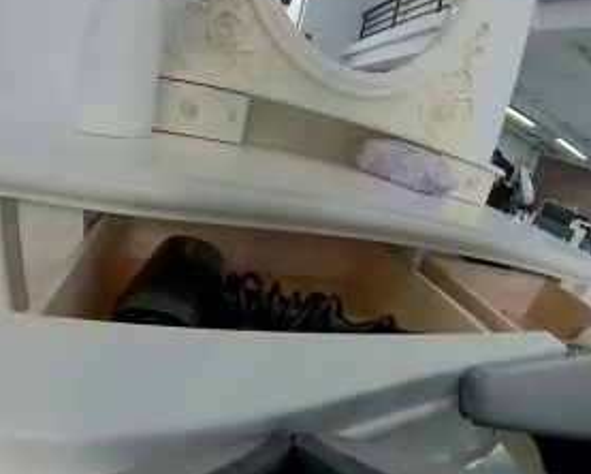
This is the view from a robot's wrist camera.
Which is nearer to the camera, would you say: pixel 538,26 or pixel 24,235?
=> pixel 24,235
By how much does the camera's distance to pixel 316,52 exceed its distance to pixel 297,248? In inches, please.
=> 9.1
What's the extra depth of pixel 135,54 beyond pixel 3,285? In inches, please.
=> 3.0
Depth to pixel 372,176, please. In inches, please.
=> 21.5
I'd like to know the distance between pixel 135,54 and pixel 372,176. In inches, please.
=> 15.7
